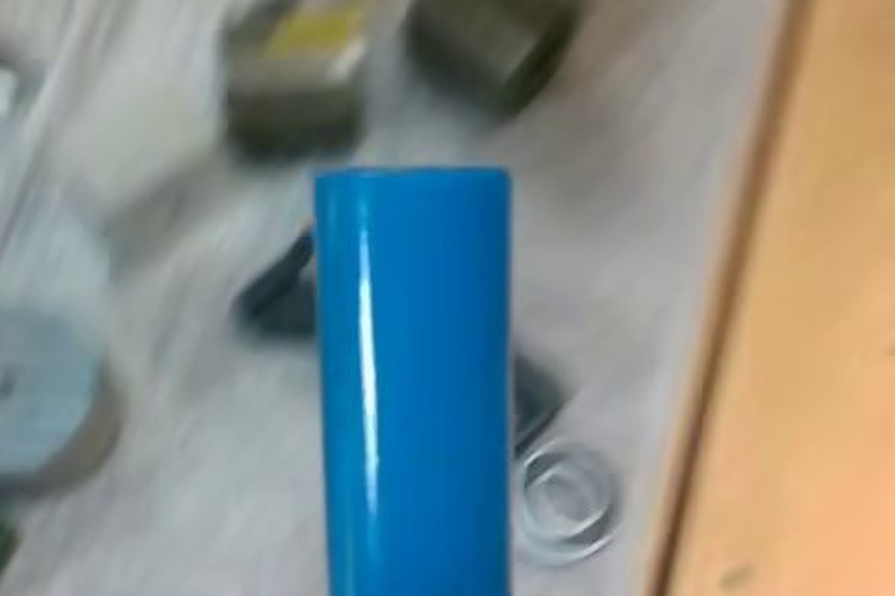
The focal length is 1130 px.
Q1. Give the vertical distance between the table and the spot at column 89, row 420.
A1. 0.9 inches

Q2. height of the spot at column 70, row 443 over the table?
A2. 0.9 inches

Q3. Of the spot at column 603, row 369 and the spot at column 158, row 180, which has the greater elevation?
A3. the spot at column 158, row 180

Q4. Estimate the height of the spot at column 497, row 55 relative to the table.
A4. 1.1 inches

